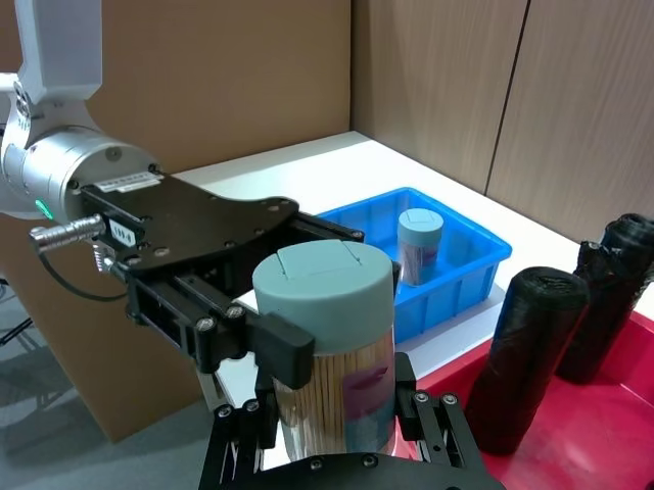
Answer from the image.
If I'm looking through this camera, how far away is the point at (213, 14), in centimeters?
65.0 cm
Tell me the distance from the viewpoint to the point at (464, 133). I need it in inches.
26.0 in
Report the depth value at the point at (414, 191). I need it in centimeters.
52.9 cm
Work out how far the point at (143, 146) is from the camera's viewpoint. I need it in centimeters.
69.8 cm
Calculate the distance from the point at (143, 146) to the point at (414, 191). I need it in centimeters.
47.6 cm
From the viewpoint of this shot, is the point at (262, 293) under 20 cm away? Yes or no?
yes
